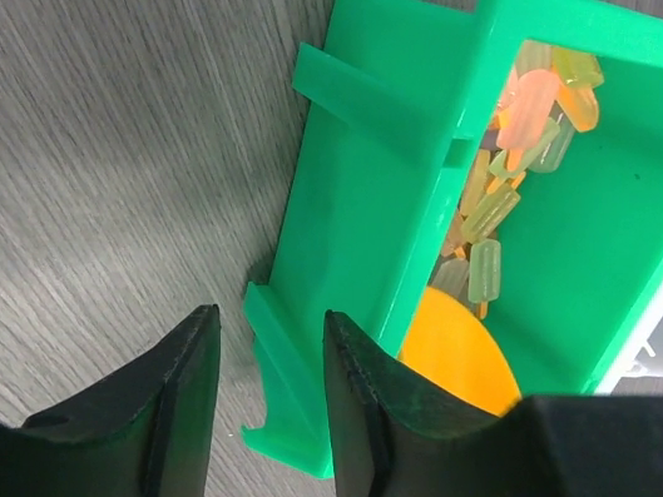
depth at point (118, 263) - 18 centimetres.
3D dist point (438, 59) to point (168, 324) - 14 centimetres.
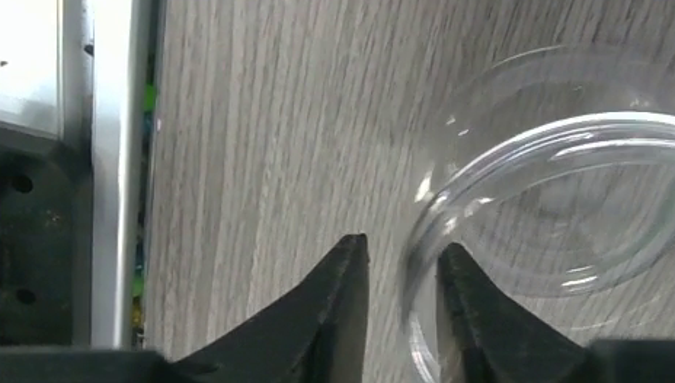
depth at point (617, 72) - 15 centimetres.
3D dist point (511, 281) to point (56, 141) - 14 centimetres.
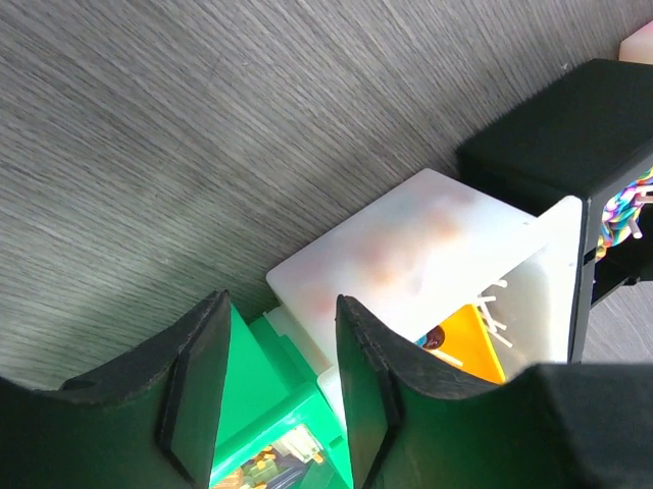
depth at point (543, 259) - 19 centimetres.
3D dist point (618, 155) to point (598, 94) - 6 centimetres.
